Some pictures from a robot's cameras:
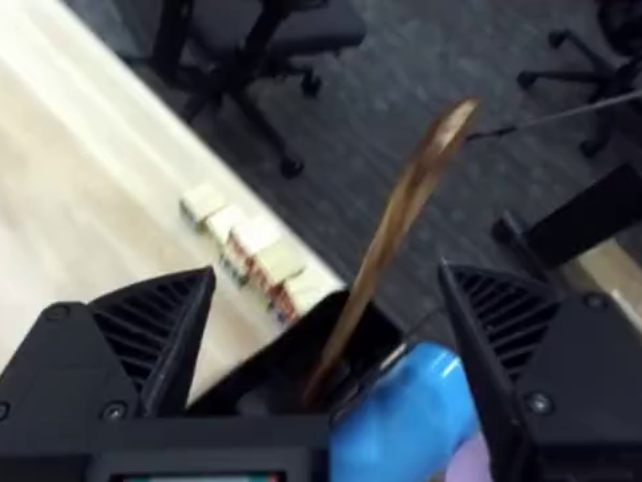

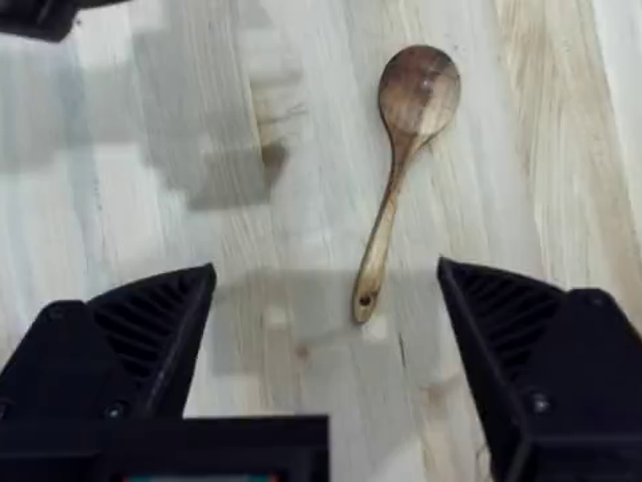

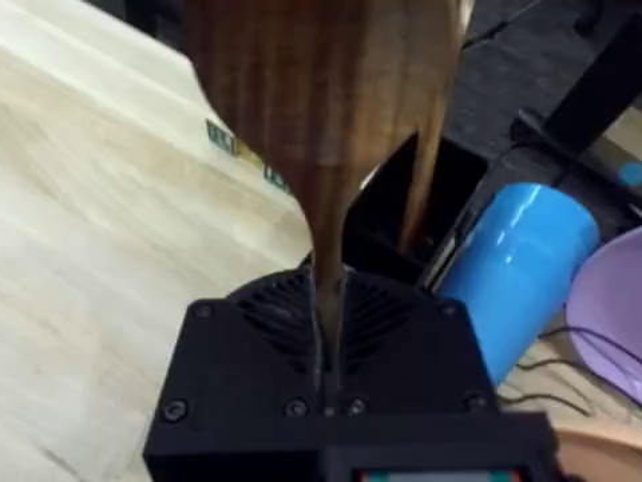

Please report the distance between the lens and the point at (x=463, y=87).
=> 169.1 cm
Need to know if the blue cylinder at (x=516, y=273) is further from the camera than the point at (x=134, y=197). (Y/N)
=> N
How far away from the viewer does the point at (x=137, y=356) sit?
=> 33.3 cm
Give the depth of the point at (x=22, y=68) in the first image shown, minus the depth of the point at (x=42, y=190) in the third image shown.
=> 8.5 cm
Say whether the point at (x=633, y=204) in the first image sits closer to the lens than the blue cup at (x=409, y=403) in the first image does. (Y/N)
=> N
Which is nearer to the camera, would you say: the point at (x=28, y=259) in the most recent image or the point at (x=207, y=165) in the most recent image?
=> the point at (x=28, y=259) in the most recent image
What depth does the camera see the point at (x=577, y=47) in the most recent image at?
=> 186.8 cm
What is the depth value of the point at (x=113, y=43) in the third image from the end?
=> 155.4 cm
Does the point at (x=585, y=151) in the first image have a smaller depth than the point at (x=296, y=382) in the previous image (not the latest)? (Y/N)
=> N
